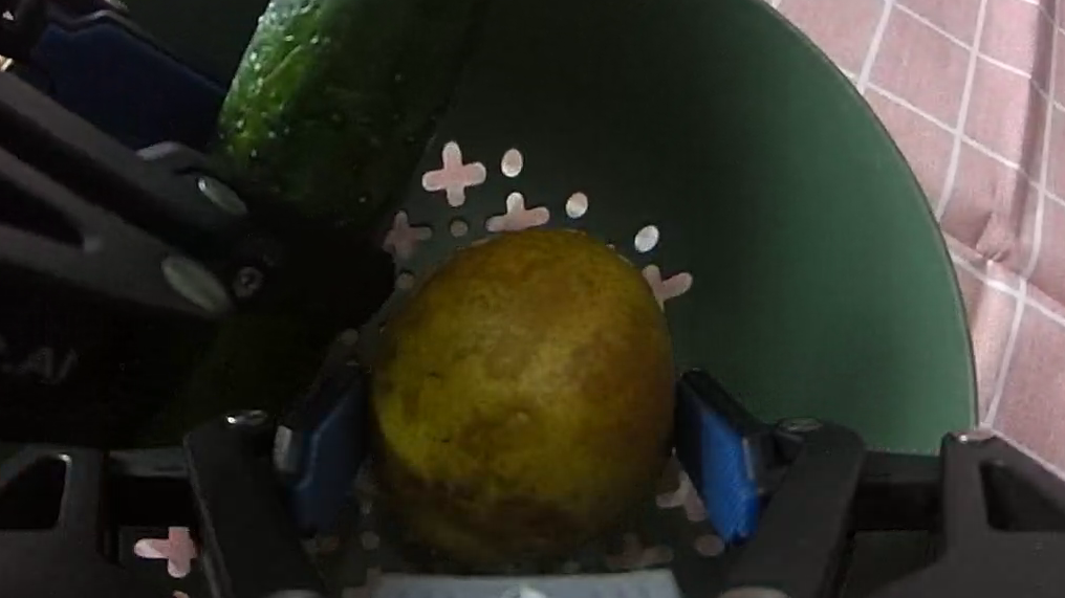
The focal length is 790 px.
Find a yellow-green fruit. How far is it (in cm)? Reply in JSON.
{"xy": [523, 378], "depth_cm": 11.7}
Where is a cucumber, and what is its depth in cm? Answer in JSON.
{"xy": [354, 57], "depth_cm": 11.7}
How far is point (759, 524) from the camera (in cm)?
7.2
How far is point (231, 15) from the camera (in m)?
0.162
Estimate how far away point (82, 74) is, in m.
0.121
